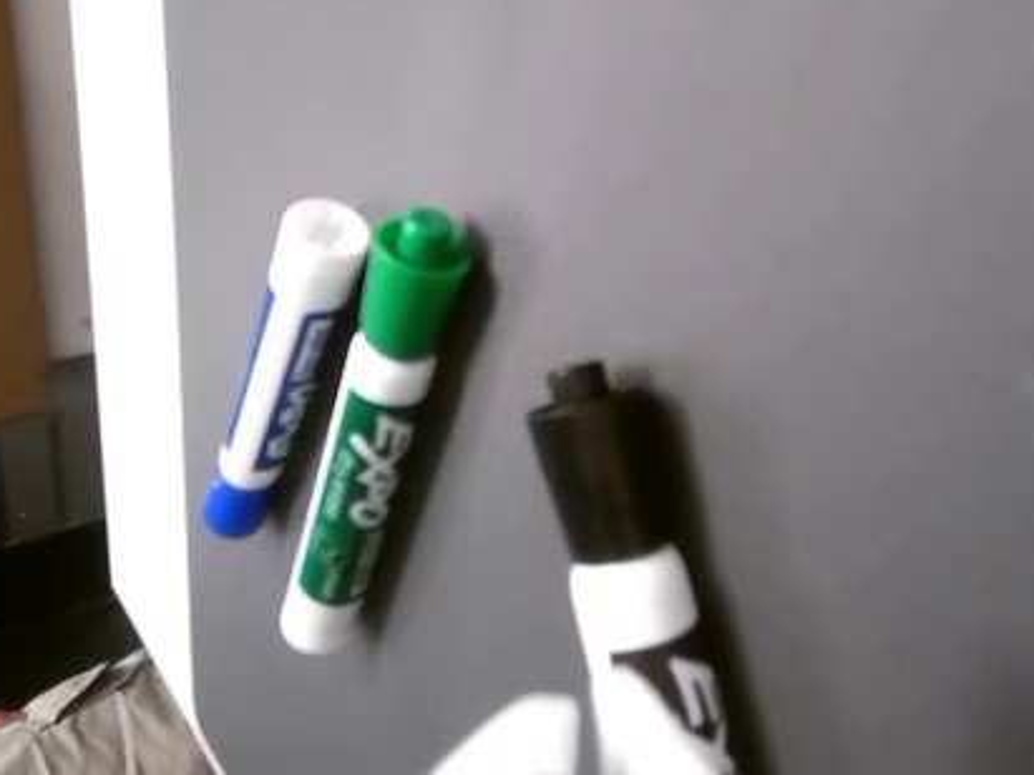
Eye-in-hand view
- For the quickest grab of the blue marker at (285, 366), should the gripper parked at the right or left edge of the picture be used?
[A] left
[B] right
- A
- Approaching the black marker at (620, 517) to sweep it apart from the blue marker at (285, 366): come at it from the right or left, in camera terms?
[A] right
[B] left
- B
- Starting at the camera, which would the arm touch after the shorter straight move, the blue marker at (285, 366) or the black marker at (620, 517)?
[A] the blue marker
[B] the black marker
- B
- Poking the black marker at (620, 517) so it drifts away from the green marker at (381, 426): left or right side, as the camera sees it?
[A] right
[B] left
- B
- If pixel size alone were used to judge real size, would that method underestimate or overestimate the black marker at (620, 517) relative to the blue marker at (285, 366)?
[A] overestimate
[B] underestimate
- A
